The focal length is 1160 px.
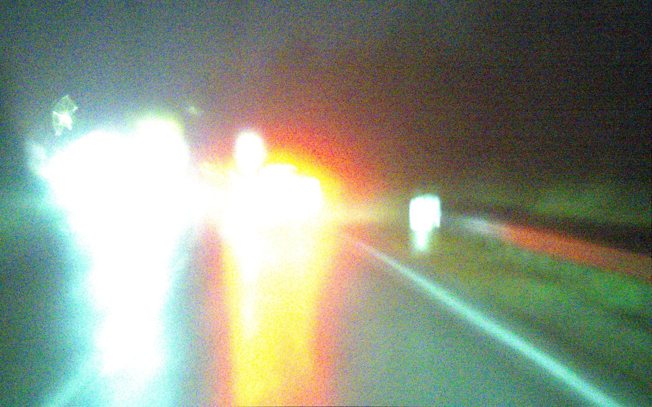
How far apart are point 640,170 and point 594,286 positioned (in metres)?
10.4

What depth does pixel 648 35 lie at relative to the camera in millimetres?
26033

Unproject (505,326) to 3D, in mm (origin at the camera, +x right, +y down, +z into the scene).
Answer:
(1908, 1323, 12188)

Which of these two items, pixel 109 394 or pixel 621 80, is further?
pixel 621 80

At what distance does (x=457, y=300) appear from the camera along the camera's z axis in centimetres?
1452

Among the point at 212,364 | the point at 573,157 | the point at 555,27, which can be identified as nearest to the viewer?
the point at 212,364

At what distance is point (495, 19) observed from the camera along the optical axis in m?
33.1

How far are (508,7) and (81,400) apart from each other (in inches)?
1032

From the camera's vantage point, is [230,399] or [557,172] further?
[557,172]

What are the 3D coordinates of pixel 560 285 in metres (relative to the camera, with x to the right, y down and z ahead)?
(3.27, 1.18, 16.06)

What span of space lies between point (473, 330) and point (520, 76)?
24.2m

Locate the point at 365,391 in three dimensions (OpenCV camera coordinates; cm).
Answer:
(30, 139, 842)

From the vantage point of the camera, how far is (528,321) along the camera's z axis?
41.8 feet

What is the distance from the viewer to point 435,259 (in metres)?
21.1

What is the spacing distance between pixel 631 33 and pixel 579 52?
178 inches

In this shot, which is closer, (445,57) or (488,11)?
(488,11)

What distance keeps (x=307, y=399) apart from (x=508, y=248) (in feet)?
49.4

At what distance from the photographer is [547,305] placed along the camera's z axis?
14.5 m

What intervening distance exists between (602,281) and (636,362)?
739cm

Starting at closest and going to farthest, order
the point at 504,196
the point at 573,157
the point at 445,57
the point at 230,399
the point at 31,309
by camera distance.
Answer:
the point at 230,399, the point at 31,309, the point at 573,157, the point at 504,196, the point at 445,57

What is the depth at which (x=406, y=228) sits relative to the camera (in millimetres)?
23708

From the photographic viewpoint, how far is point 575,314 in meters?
14.0

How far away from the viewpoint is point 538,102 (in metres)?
32.4
